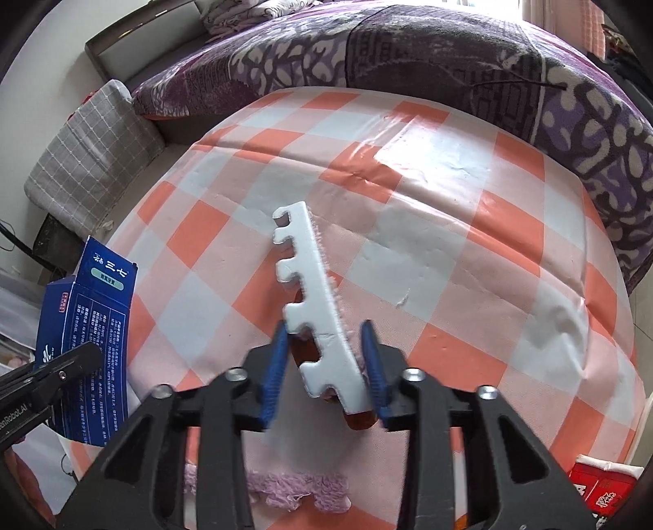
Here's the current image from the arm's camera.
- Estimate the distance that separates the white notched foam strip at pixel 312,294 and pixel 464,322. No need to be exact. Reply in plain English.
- In the real scene, the white notched foam strip at pixel 312,294 and pixel 464,322 are separated by 9 centimetres, point to point.
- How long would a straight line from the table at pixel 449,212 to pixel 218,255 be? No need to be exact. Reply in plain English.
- From the table at pixel 449,212 to pixel 218,255 it is 17 centimetres.
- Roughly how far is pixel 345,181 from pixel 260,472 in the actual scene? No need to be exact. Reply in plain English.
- Pixel 345,181 and pixel 260,472 sit about 21 centimetres from each other.
